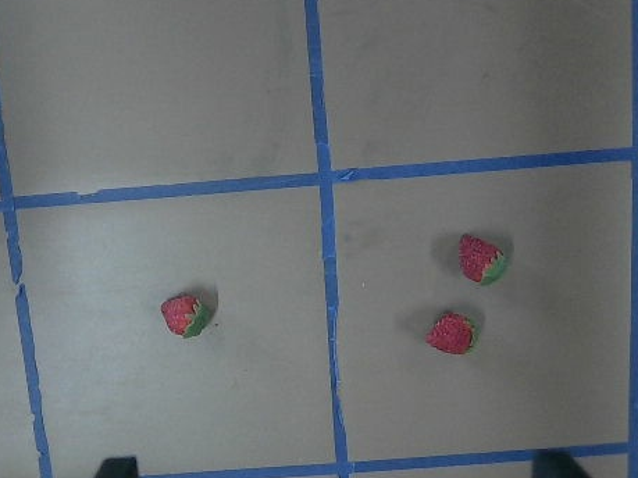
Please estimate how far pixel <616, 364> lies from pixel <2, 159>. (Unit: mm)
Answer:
About 504 millimeters, straight-line.
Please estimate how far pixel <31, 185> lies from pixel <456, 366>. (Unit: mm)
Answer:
About 360 millimeters, straight-line.
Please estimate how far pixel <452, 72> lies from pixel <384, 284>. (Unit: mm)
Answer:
About 167 millimeters, straight-line.
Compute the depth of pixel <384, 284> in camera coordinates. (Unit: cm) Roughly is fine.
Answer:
Close to 51 centimeters.
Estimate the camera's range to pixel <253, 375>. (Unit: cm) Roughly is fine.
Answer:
Approximately 51 centimeters.
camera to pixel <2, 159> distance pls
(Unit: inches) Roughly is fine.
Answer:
It's about 19 inches away.
